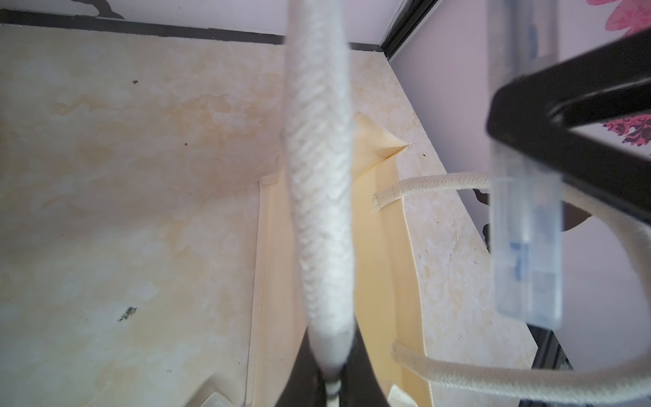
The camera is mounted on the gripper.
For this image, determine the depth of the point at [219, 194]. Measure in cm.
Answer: 26.6 cm
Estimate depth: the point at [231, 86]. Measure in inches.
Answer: 12.6 in
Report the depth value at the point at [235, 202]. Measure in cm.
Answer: 27.1 cm
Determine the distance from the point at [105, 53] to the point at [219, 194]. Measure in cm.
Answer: 19.0 cm
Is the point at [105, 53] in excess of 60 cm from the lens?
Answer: No
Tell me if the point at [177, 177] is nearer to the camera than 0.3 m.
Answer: Yes
